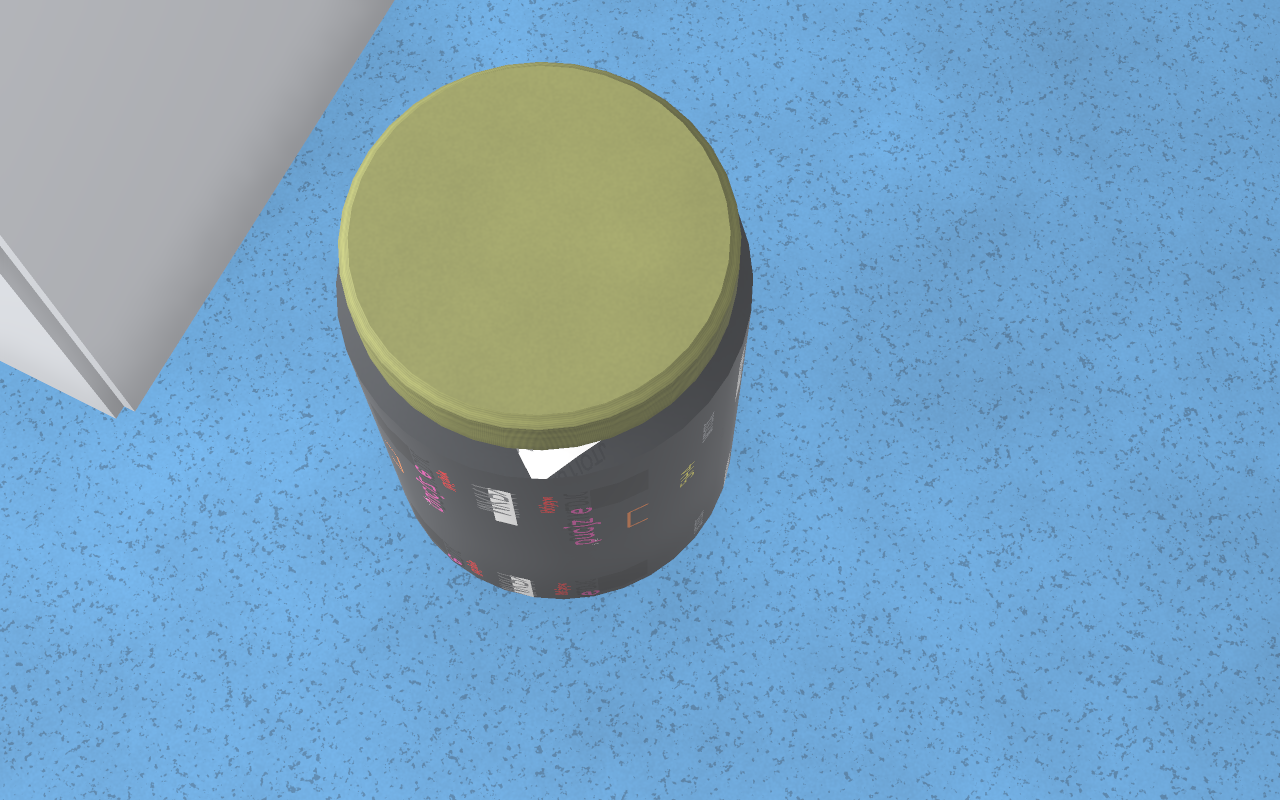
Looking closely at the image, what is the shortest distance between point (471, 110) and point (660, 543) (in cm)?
11.0

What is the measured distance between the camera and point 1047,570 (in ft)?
1.41

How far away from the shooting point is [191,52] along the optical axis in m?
0.39

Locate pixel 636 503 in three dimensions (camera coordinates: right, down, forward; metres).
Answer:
(-0.001, 0.020, 0.365)

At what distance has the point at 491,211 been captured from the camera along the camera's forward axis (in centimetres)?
33.2

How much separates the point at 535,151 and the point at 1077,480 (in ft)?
0.55

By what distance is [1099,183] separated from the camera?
462 millimetres

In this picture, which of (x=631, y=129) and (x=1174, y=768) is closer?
(x=631, y=129)

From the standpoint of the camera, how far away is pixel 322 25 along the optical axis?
44.5 centimetres

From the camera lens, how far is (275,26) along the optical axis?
42.1cm

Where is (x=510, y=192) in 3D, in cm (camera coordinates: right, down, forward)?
(-2.3, -3.7, 33.3)

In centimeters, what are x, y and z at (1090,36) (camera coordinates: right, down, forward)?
(11.4, -9.2, 47.6)

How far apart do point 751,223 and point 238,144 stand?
12.3 centimetres

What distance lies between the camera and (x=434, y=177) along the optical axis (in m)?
0.33

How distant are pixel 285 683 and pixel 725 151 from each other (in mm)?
166

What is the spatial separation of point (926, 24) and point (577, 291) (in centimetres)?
18.8

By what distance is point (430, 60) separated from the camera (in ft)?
1.55

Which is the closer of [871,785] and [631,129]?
[631,129]

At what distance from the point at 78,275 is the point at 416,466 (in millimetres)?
86

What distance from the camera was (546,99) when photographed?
34.0 cm
